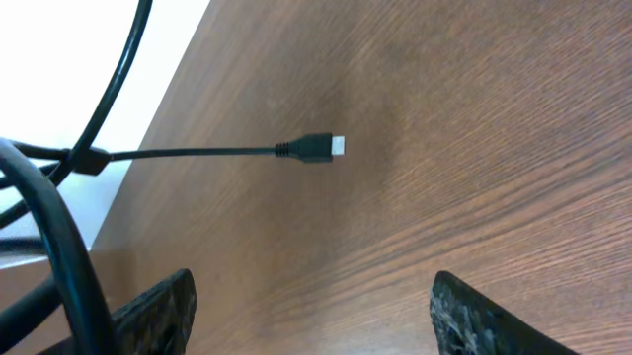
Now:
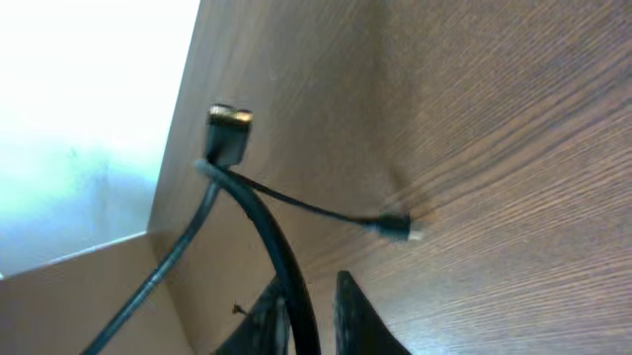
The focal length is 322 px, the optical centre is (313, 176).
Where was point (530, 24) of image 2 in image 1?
[545, 90]
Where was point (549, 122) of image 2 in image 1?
[557, 183]
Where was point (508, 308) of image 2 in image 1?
out of view
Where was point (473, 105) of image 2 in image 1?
[482, 157]
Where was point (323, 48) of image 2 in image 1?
[330, 83]
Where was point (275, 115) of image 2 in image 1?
[267, 142]
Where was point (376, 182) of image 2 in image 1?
[371, 223]
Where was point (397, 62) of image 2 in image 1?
[408, 107]
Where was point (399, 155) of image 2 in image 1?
[399, 198]
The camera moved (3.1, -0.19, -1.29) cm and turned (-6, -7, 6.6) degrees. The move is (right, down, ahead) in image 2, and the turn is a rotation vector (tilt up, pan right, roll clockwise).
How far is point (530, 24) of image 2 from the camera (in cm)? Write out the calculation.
In image 1: (545, 90)
Lens distortion: small
Without the rotation = (545, 90) rotated by (6, 7, -6.6) degrees = (607, 8)
Shift in x = 607 - 530 = 77 px
Pixels from centre = 607 - 313 = 294 px
Depth = (focal length * move right - pixels from centre * move ahead) / shift = (322 * 3.1 - 294 * (-1.29)) / 77 = (998.2 - (-379.26)) / 77 = 1377.46 / 77 = 17.9 cm
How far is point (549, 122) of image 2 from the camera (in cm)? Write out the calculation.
In image 1: (557, 183)
Lens distortion: small
Without the rotation = (557, 183) rotated by (6, 7, -6.6) degrees = (625, 114)
Shift in x = 625 - 549 = 76 px
Pixels from centre = 625 - 313 = 312 px
Depth = (focal length * move right - pixels from centre * move ahead) / shift = (322 * 3.1 - 312 * (-1.29)) / 76 = (998.2 - (-402.48)) / 76 = 1400.68 / 76 = 18.4 cm
